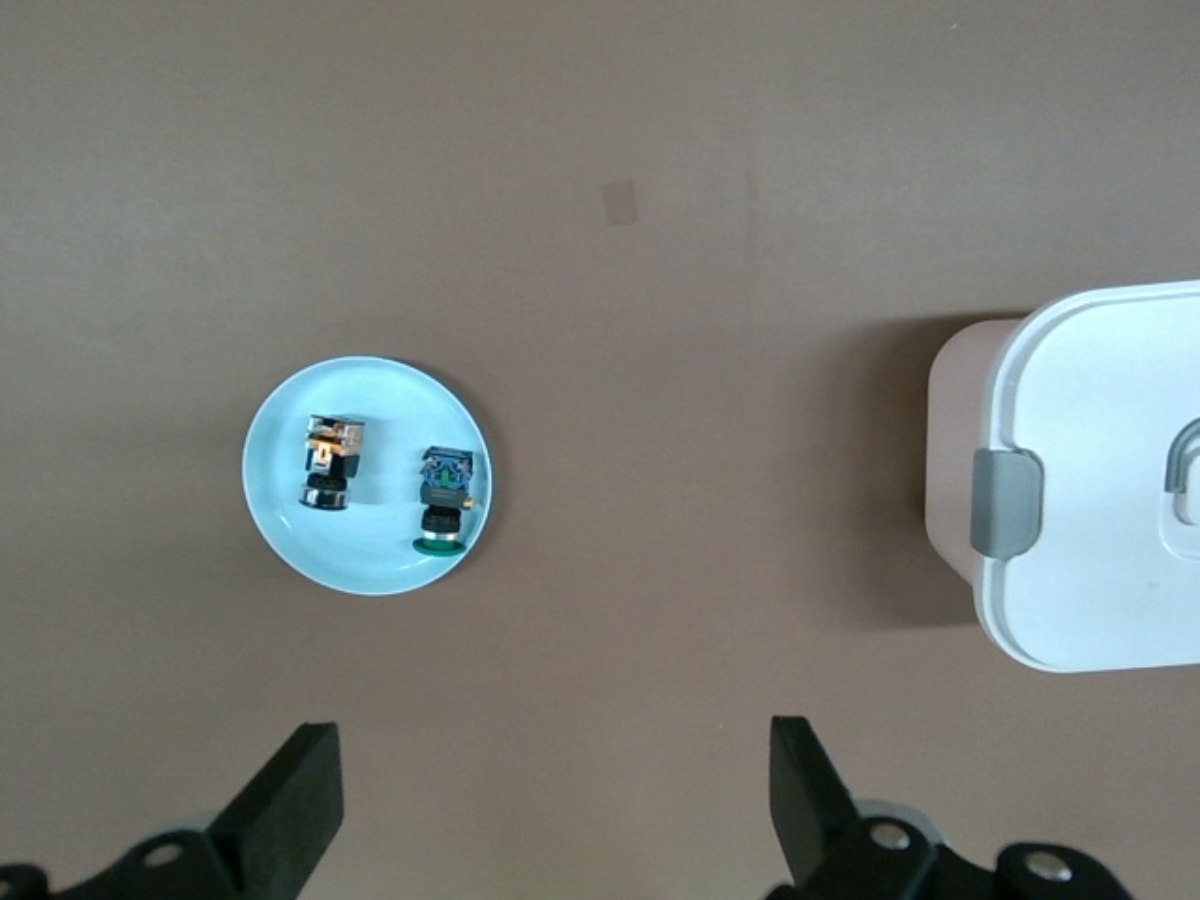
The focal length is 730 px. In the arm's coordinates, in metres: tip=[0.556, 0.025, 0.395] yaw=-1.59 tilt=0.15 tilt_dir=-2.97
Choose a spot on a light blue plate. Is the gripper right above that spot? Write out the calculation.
Light blue plate: pixel (357, 552)
Spot straight below the gripper: (577, 416)
Error right in the image ≈ -0.175 m
Error up in the image ≈ -0.102 m
Image right, in the arm's axes = (cos(yaw), sin(yaw)) = (cos(-1.59), sin(-1.59)) = (-0.019, -1.000)
Image up, in the arm's axes = (-sin(yaw), cos(yaw)) = (1.000, -0.019)
Move = error right · image right + error up · image up = -0.175 · (-0.019, -1.000) + (-0.102) · (1.000, -0.019) = (-0.099, 0.177) m
New position = tip + move = (0.556, 0.025) + (-0.099, 0.177) = (0.457, 0.202) m
Length of the move = √((-0.099)² + 0.177²) = 0.203 m
Lined up (within 0.02 m)? 0.203 ≥ 0.02, so no
